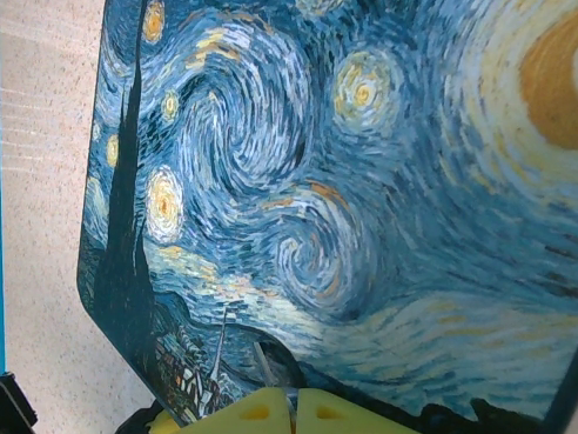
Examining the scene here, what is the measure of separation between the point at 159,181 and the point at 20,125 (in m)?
0.469

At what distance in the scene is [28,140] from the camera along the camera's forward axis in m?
0.493

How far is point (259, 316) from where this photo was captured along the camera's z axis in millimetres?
104

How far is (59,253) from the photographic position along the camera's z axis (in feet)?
1.400

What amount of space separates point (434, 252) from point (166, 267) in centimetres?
8.5

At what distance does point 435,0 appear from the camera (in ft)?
0.246

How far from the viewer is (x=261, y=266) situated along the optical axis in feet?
0.339

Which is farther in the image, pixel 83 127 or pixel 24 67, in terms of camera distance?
pixel 24 67

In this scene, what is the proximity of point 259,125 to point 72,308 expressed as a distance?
36.6 cm

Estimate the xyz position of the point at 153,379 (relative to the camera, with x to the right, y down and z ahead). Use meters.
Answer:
(-0.042, 0.051, 0.141)

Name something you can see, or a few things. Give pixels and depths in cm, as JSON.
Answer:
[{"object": "painted lid", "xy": [381, 191], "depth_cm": 8.0}]

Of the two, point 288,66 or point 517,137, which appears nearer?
point 517,137

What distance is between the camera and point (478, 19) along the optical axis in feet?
0.230

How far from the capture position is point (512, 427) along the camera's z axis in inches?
2.48

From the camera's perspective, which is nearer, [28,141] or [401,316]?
[401,316]

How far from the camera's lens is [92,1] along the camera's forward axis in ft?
1.202

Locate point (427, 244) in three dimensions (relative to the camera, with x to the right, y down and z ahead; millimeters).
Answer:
(22, 4, 74)
